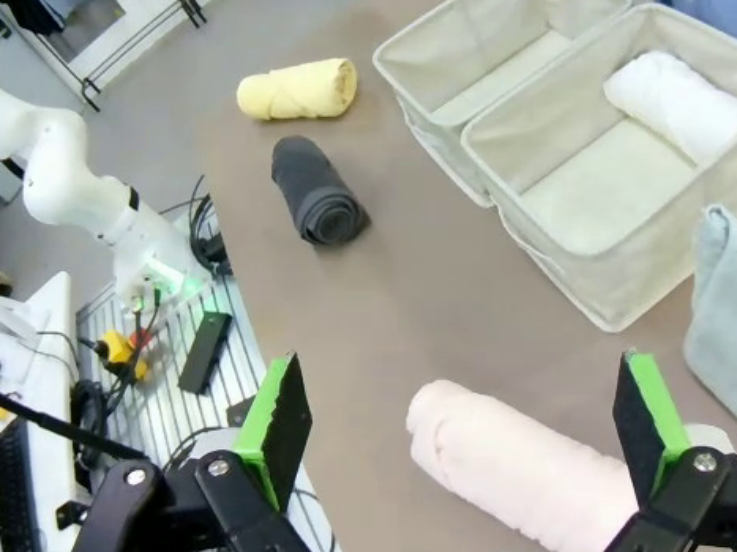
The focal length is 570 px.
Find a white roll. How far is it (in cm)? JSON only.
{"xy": [657, 89], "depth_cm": 59.5}
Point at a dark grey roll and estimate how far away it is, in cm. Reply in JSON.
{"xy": [327, 215], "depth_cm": 69.2}
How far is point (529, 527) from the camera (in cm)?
41.7
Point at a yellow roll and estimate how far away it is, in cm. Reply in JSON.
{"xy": [310, 90], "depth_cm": 87.9}
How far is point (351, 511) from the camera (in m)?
0.527
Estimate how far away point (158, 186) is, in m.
2.652
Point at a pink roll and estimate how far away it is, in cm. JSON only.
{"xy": [537, 480], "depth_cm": 41.8}
